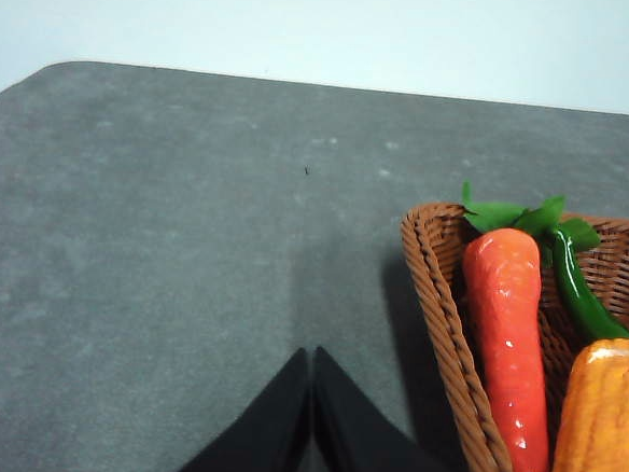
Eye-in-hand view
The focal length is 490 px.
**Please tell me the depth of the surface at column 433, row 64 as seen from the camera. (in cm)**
Around 70.9 cm.

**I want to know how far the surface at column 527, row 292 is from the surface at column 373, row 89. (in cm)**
~53.4 cm

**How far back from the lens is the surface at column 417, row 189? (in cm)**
Around 47.5 cm.

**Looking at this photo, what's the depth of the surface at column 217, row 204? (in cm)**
It's 41.2 cm away.

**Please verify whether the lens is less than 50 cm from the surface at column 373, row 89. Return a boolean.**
False

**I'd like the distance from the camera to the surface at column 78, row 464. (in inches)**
Estimated at 8.5 in.

